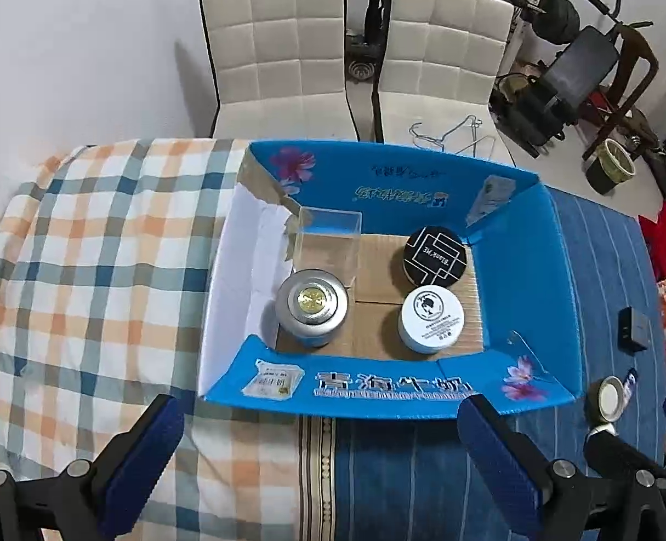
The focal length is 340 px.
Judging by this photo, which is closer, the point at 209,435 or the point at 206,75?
the point at 209,435

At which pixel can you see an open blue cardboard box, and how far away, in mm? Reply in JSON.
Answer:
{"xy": [513, 299], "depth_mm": 332}

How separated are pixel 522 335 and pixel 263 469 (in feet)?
0.993

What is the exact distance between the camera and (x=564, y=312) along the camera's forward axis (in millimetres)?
270

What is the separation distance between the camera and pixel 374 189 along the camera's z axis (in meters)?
0.356

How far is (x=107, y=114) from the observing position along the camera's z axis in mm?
586

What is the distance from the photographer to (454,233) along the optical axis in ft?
1.196

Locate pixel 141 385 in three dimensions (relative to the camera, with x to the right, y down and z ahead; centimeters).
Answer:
(-21.5, 12.5, 31.7)

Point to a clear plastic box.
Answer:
(326,247)

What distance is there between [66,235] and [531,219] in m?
0.609

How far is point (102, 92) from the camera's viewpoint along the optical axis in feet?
1.788

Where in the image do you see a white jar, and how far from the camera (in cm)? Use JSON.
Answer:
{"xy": [430, 316], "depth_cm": 32.5}

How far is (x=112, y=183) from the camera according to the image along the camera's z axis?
41.1 cm

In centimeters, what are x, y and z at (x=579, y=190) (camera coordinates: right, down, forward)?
(133.3, -46.4, 143.0)

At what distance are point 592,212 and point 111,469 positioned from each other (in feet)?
2.164

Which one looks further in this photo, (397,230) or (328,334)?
(397,230)

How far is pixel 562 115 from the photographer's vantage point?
4.154 feet

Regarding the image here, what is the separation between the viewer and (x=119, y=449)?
0.218 feet

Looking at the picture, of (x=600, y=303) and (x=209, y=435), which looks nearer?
(x=209, y=435)

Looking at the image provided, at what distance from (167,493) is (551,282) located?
463 millimetres
